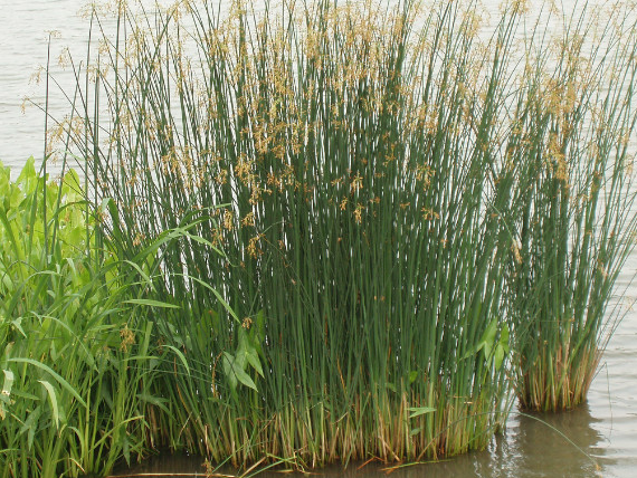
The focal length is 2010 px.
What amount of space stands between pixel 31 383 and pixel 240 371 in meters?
0.65

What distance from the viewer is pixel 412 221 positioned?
615 cm

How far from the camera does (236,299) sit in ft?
20.1

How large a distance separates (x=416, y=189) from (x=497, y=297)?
0.54m

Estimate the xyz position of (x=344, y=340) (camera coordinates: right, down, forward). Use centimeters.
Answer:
(8, 32, 631)

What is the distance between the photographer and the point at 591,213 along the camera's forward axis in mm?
6757

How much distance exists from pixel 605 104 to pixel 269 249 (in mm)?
1350

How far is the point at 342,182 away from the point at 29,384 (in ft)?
3.71

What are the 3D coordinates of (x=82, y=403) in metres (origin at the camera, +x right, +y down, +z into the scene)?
(-0.67, 0.47, 5.70)

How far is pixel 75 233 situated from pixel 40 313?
1556 mm

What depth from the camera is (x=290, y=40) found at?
20.3ft

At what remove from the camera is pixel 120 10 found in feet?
19.9

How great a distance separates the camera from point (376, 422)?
636 cm

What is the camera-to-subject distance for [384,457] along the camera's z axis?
254 inches

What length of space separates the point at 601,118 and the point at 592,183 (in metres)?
0.25

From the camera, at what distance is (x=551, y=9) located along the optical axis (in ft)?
22.5

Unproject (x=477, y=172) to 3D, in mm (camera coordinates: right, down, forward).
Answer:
(489, -204, 6177)

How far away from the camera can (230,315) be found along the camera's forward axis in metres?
6.31
